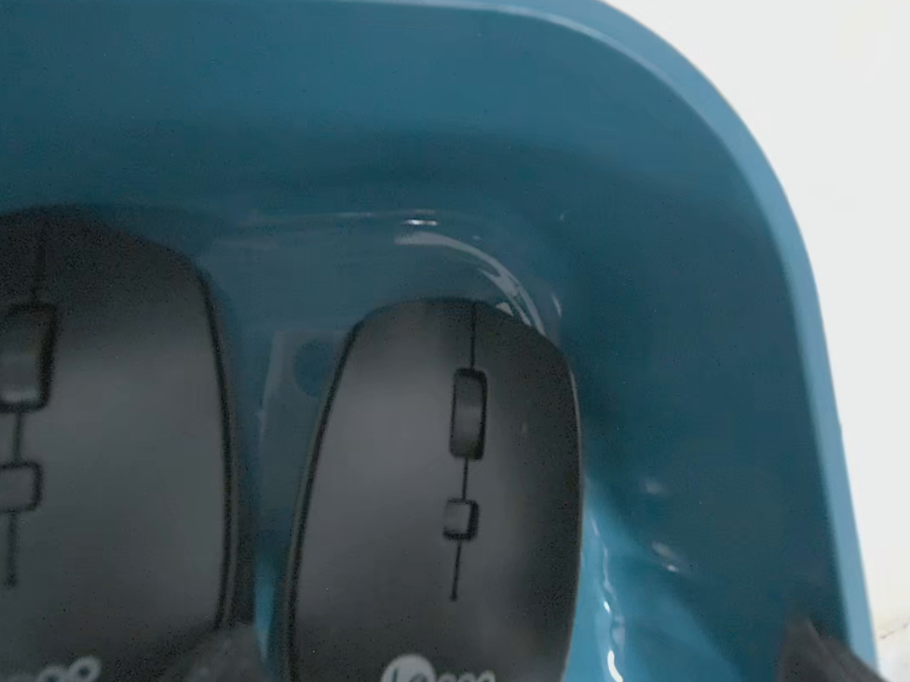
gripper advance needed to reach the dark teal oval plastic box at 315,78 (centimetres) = 2.3
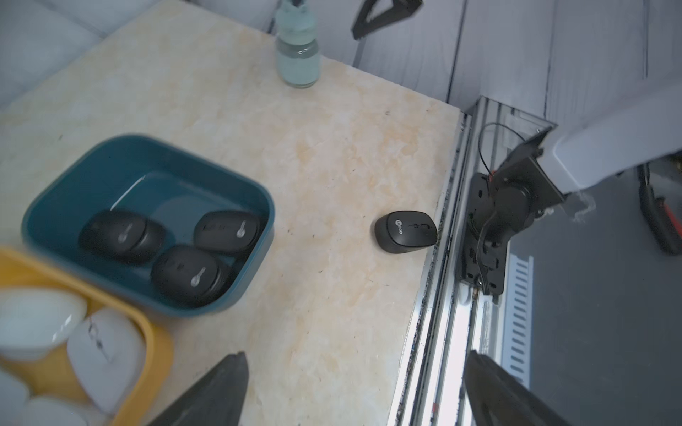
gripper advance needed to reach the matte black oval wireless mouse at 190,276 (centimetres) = 15.5
